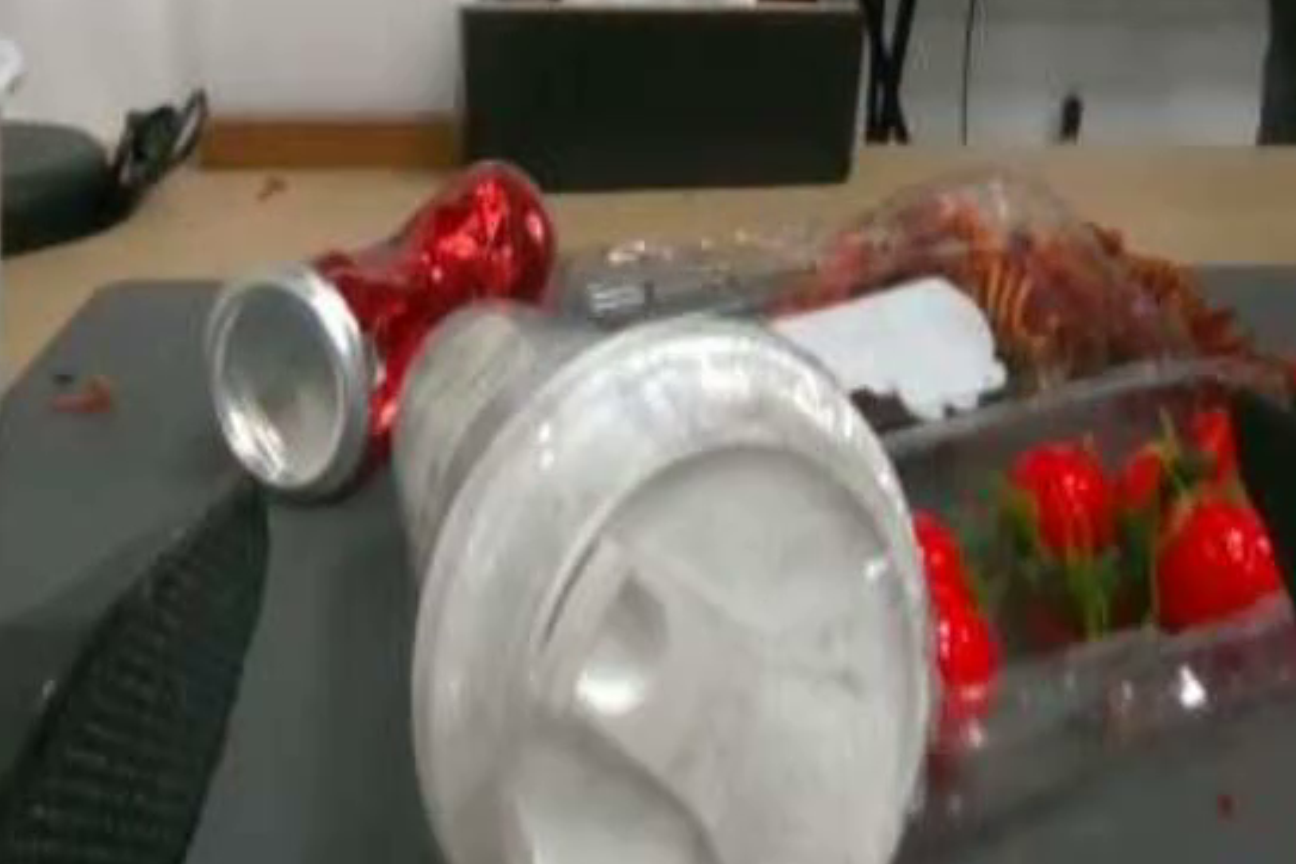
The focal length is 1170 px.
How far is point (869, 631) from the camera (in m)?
0.198
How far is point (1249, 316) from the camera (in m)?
0.522
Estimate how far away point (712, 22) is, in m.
0.659
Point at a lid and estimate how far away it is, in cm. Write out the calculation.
Location: (669, 667)
Opposite edges: (411, 670), (932, 670)
Span in pixels = 932 - 411 = 521 px
Physical span ~ 8.9 cm
Depth = focal length * physical span / span in pixels = 1170 * 8.9 / 521 = 20.0 cm
